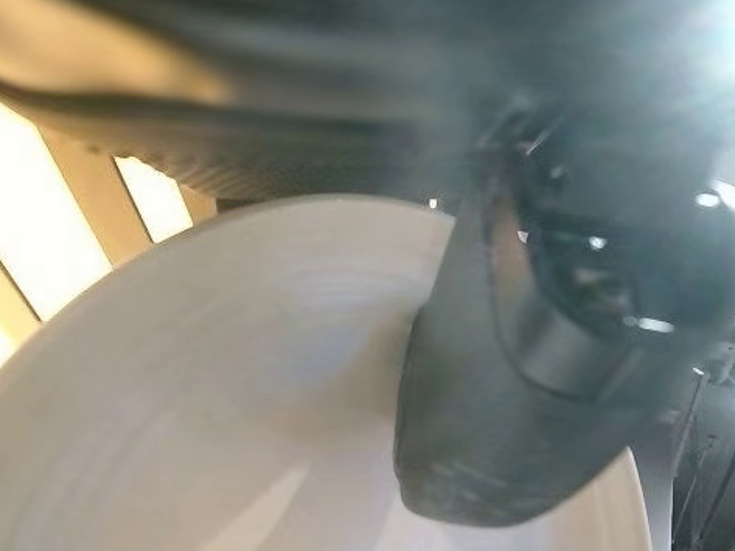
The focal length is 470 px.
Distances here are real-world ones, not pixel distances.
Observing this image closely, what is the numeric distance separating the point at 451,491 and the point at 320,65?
79 mm

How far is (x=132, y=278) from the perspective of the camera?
0.074 meters

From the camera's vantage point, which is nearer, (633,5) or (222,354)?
(633,5)

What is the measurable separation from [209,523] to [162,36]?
8.6 cm

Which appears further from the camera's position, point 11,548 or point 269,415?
point 269,415

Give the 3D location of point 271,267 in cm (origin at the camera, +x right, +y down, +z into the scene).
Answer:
(-1.7, -0.1, 8.5)

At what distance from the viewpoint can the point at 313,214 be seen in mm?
84

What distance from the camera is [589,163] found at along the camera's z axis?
0.119ft

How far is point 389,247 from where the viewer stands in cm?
8.7

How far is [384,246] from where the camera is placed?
87mm

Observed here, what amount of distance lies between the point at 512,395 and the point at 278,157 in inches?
2.10

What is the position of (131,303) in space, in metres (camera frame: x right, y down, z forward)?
(-0.037, 0.005, 0.075)

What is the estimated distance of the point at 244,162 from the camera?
8.2 centimetres

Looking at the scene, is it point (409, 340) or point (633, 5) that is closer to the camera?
point (633, 5)

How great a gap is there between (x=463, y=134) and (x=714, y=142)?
0.089ft

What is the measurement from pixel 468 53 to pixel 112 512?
0.093 metres

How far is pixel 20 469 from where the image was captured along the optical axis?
68mm

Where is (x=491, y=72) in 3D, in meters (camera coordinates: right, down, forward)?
(0.018, -0.029, 0.070)

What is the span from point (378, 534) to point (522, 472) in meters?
0.053

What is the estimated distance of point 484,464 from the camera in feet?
0.224

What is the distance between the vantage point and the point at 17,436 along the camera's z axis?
6.7cm
